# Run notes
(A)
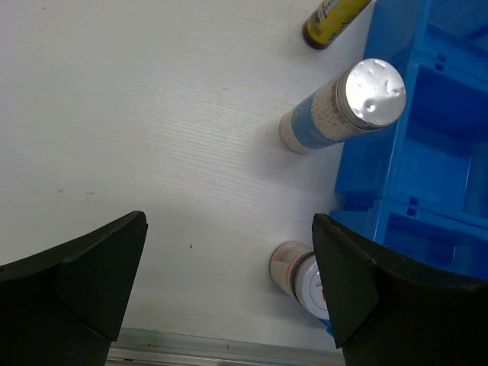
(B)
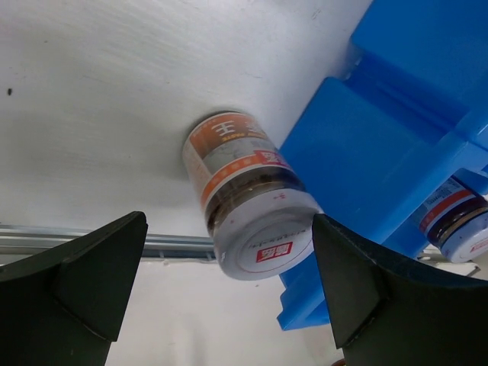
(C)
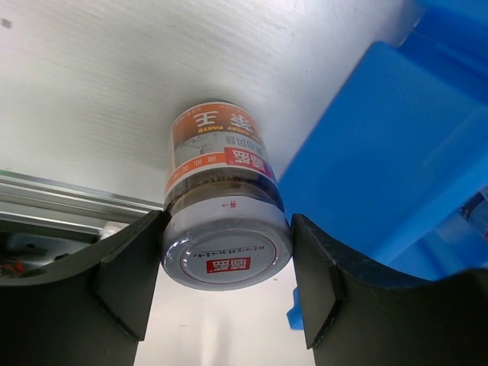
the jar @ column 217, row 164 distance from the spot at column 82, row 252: 6.7 centimetres.
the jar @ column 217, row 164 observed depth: 13.7 centimetres.
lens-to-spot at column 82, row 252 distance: 9.4 centimetres.
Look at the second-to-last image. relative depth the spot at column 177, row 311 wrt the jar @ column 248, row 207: 21.2 centimetres.
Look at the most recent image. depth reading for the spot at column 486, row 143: 10.0 centimetres.
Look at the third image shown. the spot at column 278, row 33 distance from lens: 16.7 centimetres.
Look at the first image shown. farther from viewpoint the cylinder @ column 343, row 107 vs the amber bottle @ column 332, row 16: The amber bottle.
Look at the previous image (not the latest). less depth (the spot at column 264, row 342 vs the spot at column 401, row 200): The spot at column 401, row 200.
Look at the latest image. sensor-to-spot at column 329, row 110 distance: 19.9 centimetres.
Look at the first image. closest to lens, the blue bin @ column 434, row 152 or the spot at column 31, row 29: The spot at column 31, row 29.
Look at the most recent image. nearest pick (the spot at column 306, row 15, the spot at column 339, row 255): The spot at column 339, row 255.
